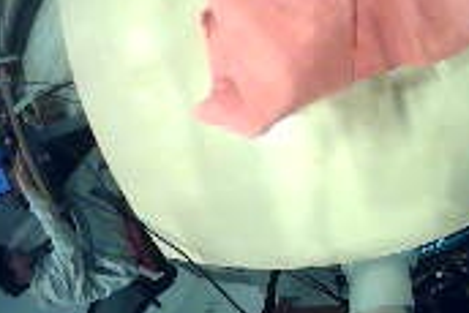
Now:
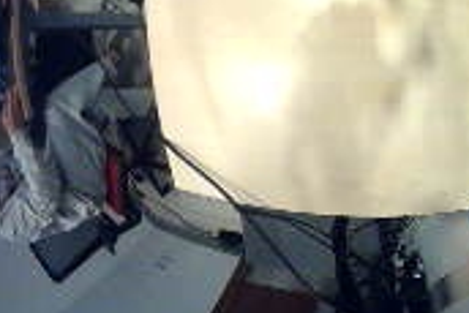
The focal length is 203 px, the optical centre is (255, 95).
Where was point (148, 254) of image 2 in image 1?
[193, 302]
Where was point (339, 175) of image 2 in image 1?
[244, 245]
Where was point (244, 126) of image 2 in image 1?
[177, 219]
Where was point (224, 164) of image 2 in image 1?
[180, 241]
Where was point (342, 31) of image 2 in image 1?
[198, 161]
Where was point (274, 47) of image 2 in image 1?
[169, 175]
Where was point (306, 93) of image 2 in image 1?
[198, 200]
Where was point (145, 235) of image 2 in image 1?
[186, 285]
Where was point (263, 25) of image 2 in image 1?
[158, 162]
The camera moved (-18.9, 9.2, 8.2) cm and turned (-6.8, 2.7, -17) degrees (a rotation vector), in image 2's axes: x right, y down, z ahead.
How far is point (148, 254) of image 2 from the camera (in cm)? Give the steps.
Match in image 1: (193, 302)
Lens distortion: too large to triangulate
Estimated depth ≈ 123.8 cm
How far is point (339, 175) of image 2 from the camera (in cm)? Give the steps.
Match in image 1: (244, 245)
Lens distortion: too large to triangulate
Estimated depth ≈ 21.3 cm
